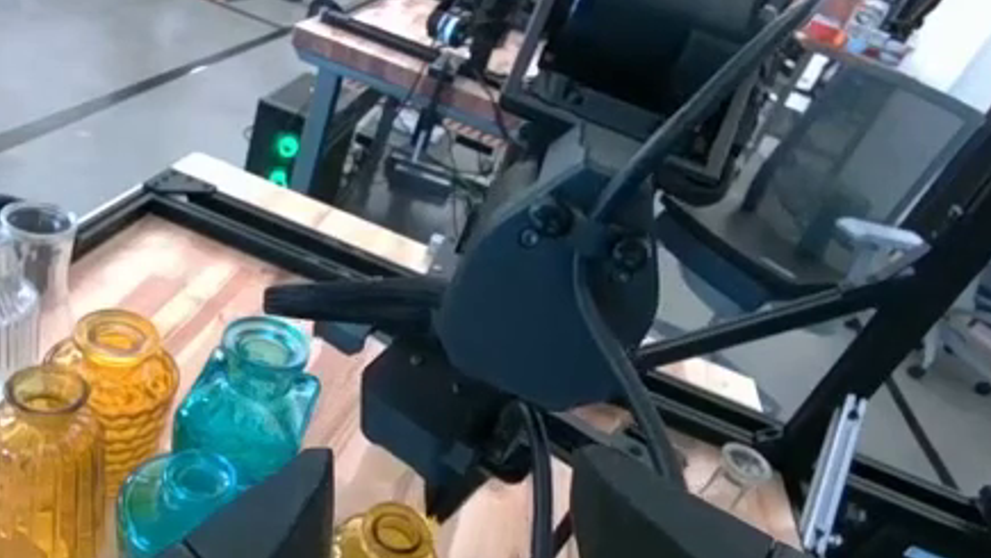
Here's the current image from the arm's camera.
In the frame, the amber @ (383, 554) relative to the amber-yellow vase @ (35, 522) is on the right.
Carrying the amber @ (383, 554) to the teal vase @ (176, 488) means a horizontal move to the left in the frame.
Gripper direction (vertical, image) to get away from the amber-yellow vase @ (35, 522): up.
